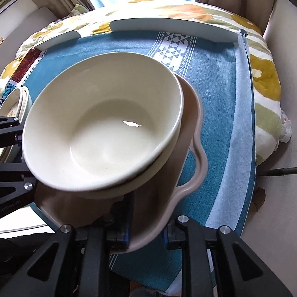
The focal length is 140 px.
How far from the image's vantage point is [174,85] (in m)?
0.083

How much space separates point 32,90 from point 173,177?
0.383 meters

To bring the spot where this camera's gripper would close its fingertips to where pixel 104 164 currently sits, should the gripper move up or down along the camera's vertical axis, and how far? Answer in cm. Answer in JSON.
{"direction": "up", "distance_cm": 3.0}

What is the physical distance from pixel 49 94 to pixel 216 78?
0.200 metres

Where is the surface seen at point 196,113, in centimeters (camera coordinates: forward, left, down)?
(9.3, -3.4, -2.5)

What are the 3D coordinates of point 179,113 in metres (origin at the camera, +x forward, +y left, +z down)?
(0.074, -0.017, -0.019)

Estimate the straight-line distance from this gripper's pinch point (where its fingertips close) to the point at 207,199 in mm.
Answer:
65

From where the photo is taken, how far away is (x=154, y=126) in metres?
0.117

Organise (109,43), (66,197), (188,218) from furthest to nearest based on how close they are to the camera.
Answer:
(109,43)
(66,197)
(188,218)

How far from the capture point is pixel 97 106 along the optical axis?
131mm

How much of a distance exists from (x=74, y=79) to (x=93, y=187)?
104 millimetres

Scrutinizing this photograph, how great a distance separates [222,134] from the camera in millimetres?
144

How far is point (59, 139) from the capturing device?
0.368ft

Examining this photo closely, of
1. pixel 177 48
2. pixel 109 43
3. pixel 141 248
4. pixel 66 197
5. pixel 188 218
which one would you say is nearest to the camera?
pixel 188 218

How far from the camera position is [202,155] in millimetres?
83

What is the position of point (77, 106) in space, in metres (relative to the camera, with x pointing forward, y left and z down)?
(0.123, 0.069, -0.042)

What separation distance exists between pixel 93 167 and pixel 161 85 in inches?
3.41

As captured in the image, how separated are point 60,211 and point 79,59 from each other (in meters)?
0.287

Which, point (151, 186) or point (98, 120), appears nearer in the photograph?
point (151, 186)

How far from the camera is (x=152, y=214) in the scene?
84mm

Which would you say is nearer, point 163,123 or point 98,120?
point 163,123

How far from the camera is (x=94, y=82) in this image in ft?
0.384

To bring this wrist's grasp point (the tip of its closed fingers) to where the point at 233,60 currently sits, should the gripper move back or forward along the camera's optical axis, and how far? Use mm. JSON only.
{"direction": "forward", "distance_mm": 32}

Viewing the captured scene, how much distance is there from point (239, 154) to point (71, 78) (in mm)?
172

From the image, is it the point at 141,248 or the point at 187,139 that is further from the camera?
the point at 141,248

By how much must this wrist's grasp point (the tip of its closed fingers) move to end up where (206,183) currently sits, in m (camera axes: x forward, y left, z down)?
(0.007, -0.063, -0.008)

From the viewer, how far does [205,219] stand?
0.123m
